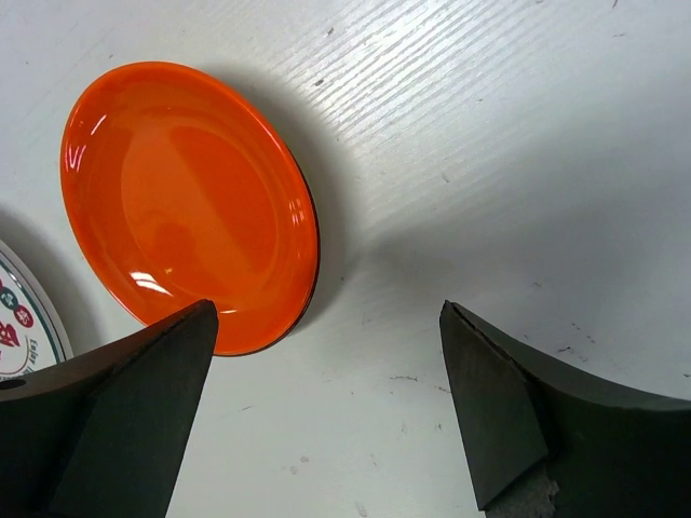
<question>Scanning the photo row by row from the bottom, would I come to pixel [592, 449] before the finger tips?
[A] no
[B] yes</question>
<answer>B</answer>
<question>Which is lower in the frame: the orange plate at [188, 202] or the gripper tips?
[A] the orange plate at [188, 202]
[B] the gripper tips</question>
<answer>B</answer>
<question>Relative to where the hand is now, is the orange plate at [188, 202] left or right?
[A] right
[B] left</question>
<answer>B</answer>
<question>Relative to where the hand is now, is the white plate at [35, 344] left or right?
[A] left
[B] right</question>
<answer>A</answer>
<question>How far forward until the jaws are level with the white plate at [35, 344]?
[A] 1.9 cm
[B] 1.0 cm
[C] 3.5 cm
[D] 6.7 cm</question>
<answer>D</answer>
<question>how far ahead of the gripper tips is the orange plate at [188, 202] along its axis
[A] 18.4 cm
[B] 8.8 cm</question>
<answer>B</answer>
